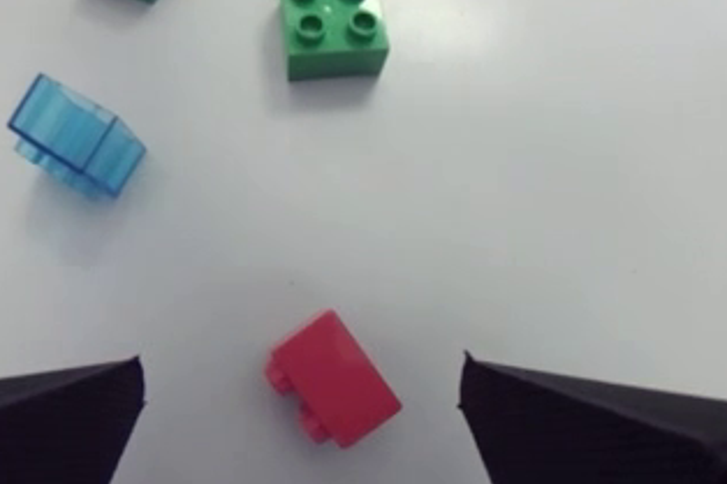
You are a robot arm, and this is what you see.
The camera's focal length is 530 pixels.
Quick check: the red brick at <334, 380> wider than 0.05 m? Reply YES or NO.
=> NO
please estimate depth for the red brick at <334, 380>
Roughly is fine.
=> 13 cm
